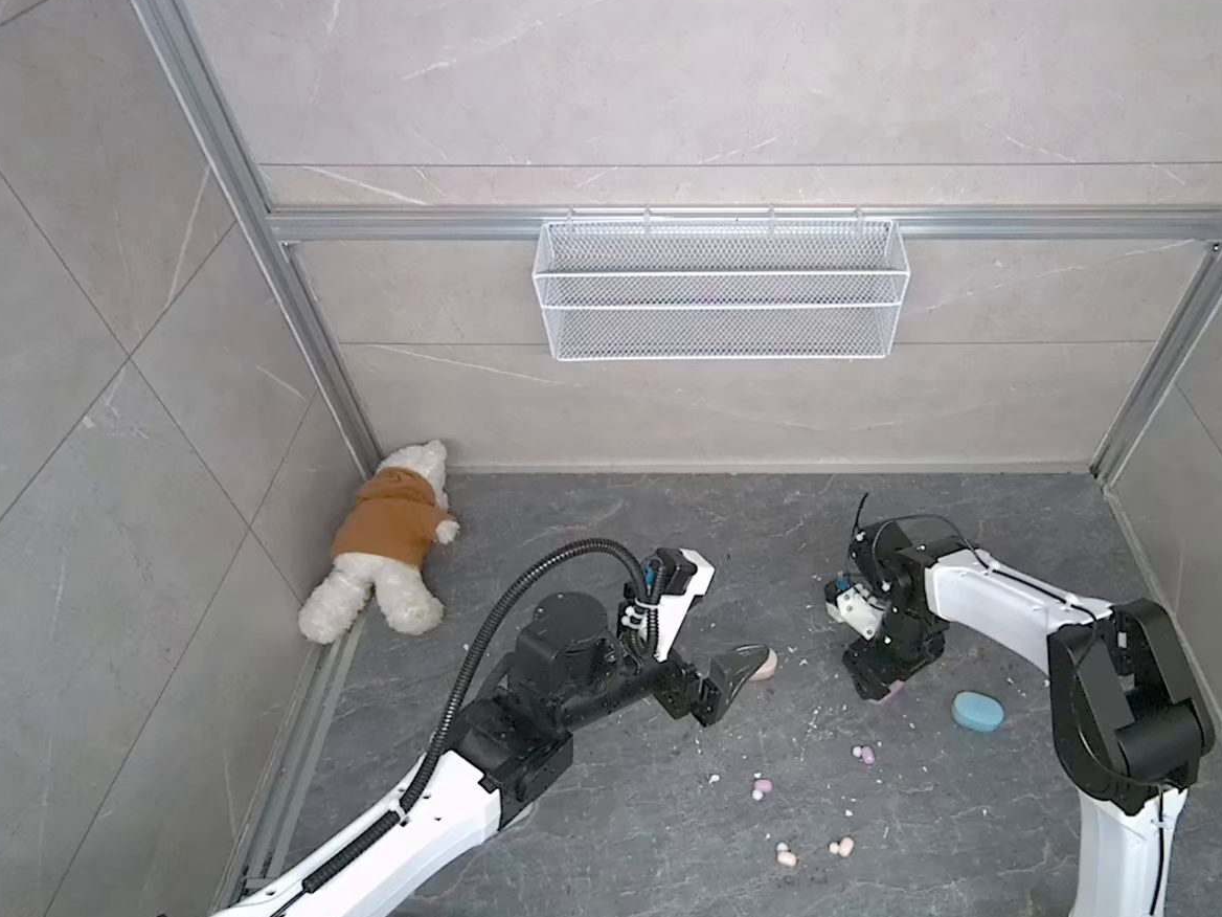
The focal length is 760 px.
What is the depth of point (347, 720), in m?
0.965
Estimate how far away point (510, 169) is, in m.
0.895
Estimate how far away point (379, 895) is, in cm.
47.1
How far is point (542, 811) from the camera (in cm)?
88.1
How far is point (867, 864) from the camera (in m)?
0.852
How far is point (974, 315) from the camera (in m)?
1.056
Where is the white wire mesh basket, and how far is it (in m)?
(859, 269), 0.941 m
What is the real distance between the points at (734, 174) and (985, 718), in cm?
72.1
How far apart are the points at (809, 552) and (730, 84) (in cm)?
60.8
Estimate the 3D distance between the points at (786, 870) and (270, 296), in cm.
94.9
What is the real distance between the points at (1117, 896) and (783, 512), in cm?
69.3
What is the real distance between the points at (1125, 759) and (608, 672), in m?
0.390
